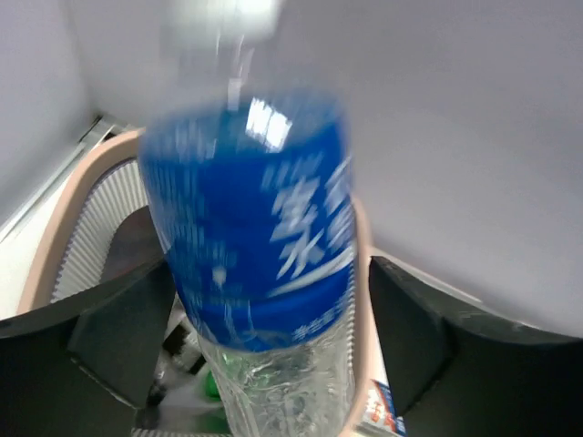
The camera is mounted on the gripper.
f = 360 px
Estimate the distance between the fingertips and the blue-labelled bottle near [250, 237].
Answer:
approx. 47 mm
